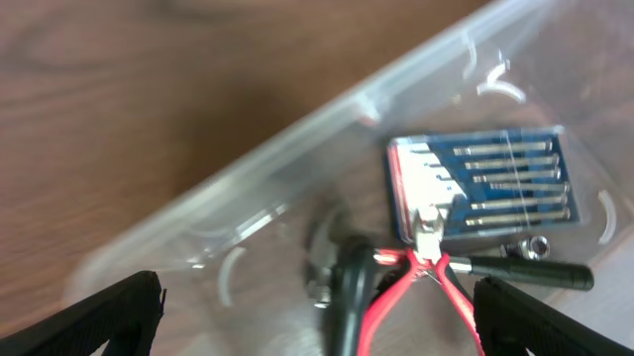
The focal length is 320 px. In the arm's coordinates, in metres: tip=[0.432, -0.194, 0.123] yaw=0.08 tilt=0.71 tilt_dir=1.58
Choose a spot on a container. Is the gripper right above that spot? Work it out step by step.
Container: pixel (527, 67)
Spot straight below the gripper: (306, 274)
Error right in the image ≈ 0.185 m
Error up in the image ≈ 0.169 m
Image right, in the arm's axes = (cos(yaw), sin(yaw)) = (cos(0.08), sin(0.08)) = (0.997, 0.080)
Image up, in the arm's axes = (-sin(yaw), cos(yaw)) = (-0.080, 0.997)
Move = error right × image right + error up × image up = 0.185 × (0.997, 0.080) + 0.169 × (-0.080, 0.997) = (0.171, 0.183) m
New position = tip + move = (0.432, -0.194) + (0.171, 0.183) = (0.603, -0.011) m
Distance to move = √(0.171² + 0.183²) = 0.250 m
Lined up (within 0.02 m)? 0.250 ≥ 0.02, so no
